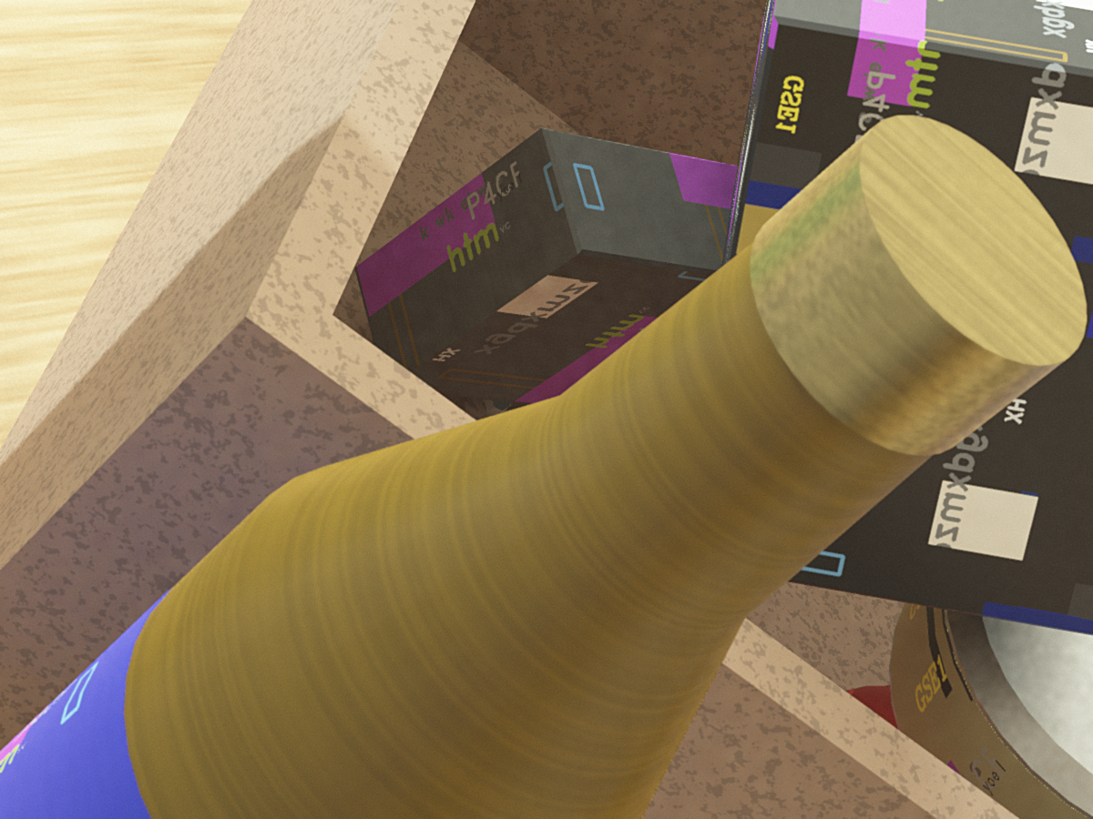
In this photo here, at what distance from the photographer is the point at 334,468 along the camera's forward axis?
0.36m

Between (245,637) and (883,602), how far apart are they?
32.9 centimetres

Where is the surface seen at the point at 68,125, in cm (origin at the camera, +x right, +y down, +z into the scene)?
(-9.1, -5.4, 58.3)

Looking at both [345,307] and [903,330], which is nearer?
[903,330]

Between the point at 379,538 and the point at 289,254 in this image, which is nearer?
the point at 379,538

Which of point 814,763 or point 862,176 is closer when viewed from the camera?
point 862,176

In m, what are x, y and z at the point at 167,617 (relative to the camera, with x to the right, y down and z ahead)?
(-0.045, 0.025, 0.359)

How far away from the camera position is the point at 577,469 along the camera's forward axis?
32.1 centimetres

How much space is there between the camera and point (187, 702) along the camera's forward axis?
0.35 meters

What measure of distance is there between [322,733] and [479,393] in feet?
0.84

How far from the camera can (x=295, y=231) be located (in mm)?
416

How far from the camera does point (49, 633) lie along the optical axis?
0.45 metres

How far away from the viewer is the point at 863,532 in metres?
0.46

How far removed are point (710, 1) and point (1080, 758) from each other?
226mm

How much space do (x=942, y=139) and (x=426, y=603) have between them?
0.245ft

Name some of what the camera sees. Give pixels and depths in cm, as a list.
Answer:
- box (546, 265): 54.5 cm

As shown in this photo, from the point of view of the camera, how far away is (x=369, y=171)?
1.420ft

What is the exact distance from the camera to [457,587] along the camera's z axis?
328 mm
